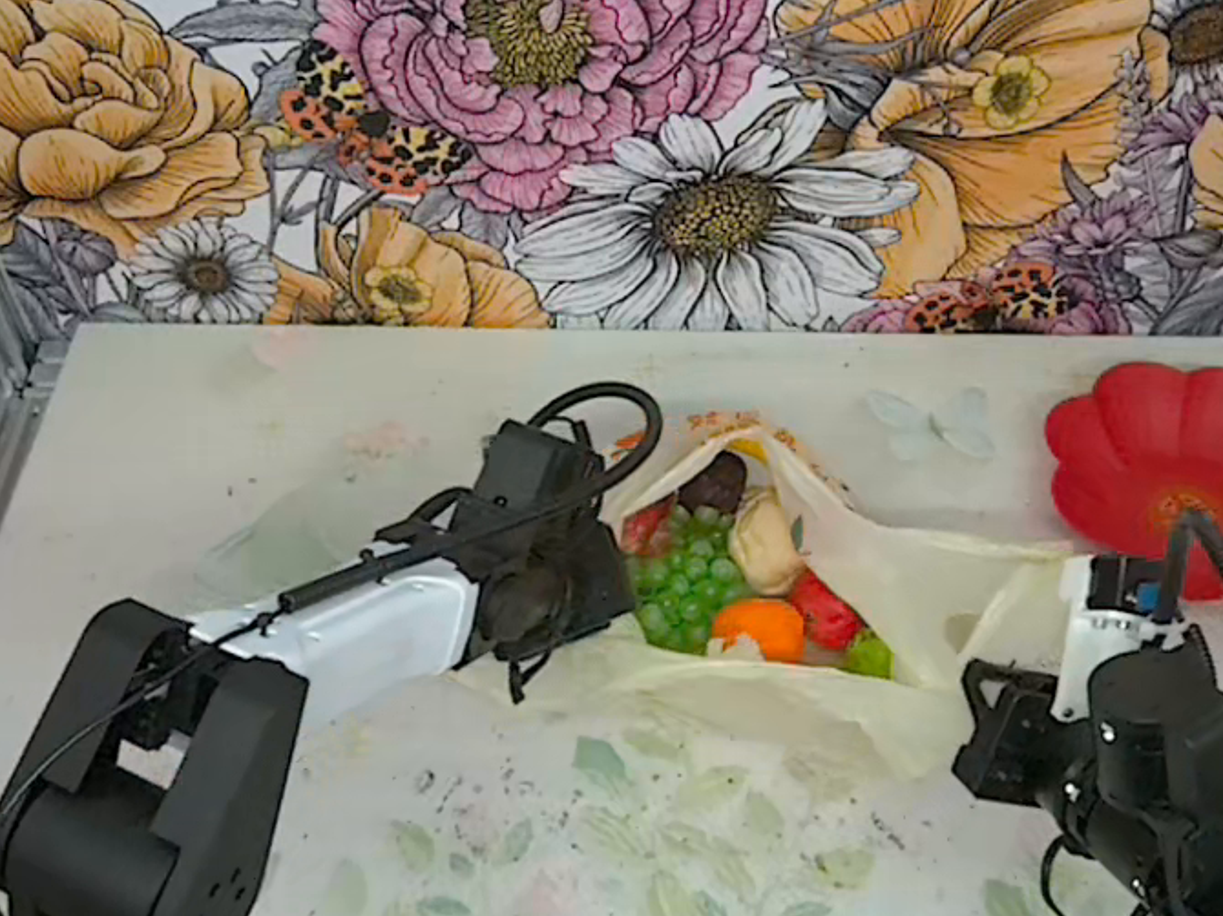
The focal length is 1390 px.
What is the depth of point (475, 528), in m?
0.800
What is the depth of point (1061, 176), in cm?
114.6
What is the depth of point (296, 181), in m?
1.145
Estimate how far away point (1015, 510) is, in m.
1.135
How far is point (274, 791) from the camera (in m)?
0.558
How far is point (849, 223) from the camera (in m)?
1.180
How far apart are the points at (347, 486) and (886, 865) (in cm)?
52.3
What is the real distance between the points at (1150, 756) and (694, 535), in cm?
48.3
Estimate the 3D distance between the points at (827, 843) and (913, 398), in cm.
42.6
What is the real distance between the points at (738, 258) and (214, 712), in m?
0.780
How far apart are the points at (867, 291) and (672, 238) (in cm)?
18.9
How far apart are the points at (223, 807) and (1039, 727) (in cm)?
42.9
